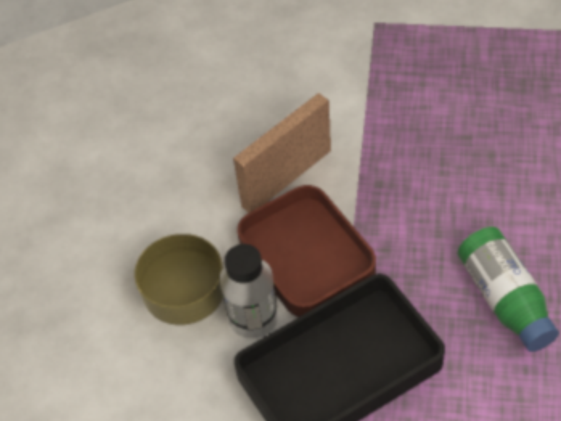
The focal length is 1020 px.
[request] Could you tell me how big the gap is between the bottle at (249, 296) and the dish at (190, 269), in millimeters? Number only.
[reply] 10
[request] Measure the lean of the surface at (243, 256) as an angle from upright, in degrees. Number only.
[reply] 90
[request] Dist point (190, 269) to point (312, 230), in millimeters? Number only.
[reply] 117
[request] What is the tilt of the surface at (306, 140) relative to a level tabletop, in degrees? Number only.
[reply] 90
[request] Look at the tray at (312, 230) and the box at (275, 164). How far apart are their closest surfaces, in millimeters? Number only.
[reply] 10
